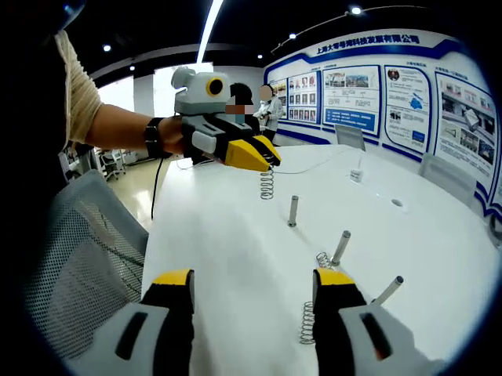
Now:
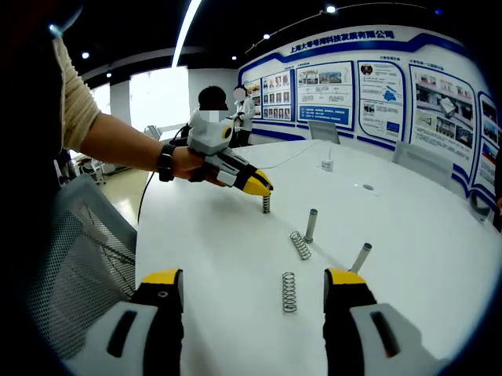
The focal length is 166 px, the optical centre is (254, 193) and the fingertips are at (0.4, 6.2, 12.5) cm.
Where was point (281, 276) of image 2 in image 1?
[301, 305]
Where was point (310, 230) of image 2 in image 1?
[339, 253]
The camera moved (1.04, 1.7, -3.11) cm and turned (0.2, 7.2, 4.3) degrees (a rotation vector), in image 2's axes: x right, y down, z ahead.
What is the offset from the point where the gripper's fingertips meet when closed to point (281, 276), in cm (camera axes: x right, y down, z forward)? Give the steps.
Match in image 1: (301, 305)
Lens distortion: too large to triangulate
Estimated depth ≈ 19.4 cm
Right of the camera ≈ 3.5 cm
Down from the camera ≈ 10.8 cm
Offset = (right, down, depth) − fingertips = (3.5, 10.8, 19.4) − (0.4, 6.2, 12.5) = (3.1, 4.6, 6.9) cm
If I closed now, would that point be between the fingertips? no
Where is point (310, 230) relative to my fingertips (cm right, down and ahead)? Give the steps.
Match in image 1: (339, 253)
Lens distortion: too large to triangulate
Estimated depth ≈ 23.8 cm
Right of the camera ≈ 8.6 cm
Down from the camera ≈ 5.6 cm
Offset = (right, down, depth) − fingertips = (8.6, 5.6, 23.8) − (0.4, 6.2, 12.5) = (8.2, -0.6, 11.3) cm
If I closed now, would that point be between the fingertips? no
